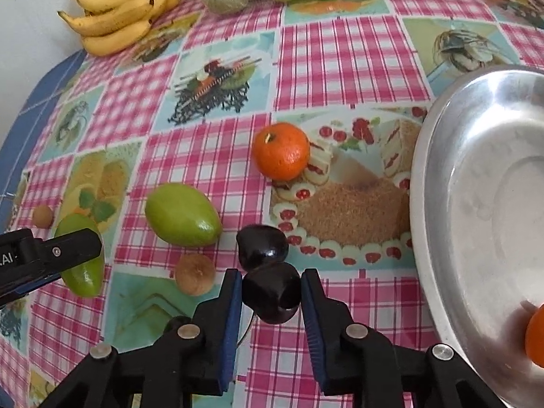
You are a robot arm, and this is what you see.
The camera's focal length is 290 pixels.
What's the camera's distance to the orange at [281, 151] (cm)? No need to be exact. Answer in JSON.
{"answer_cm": 16}
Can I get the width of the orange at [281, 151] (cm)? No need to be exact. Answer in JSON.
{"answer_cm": 3}
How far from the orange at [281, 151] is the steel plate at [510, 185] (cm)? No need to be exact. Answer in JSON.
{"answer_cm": 15}
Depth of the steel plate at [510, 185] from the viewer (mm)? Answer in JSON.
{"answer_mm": 136}
